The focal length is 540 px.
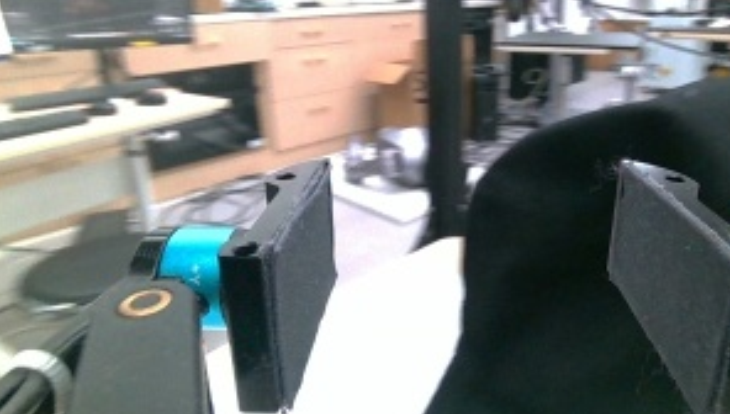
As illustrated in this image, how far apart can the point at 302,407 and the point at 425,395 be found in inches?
4.08

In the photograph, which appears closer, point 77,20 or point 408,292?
point 408,292

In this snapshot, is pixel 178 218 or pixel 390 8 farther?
pixel 390 8

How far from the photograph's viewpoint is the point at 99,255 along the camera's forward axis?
128.9 centimetres

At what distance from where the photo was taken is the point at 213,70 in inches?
110.23

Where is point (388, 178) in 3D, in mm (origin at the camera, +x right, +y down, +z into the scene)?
(122, -142, 2657)

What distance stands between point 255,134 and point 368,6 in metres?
1.157

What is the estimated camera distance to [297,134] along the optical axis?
10.328ft

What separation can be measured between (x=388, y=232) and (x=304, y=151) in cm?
110.7

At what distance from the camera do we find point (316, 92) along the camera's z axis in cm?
316.0

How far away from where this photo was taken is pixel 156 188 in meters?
2.703

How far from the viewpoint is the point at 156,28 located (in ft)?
6.039

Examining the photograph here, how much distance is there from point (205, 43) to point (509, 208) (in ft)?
8.789

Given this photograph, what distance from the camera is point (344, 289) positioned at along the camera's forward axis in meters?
0.632

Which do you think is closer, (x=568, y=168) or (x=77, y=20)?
(x=568, y=168)

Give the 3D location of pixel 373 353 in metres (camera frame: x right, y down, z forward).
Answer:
(0.010, 0.139, 0.519)

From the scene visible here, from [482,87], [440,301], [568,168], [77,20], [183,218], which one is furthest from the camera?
[482,87]

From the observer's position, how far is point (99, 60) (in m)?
1.902

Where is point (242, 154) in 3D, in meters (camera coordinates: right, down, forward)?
(-0.651, -0.291, 2.973)

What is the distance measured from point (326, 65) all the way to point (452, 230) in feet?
6.287

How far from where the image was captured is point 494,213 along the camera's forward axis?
0.765 ft

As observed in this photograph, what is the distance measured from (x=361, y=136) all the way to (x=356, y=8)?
800 mm

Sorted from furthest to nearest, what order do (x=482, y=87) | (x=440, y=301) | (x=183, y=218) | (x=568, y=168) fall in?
(x=482, y=87)
(x=183, y=218)
(x=440, y=301)
(x=568, y=168)
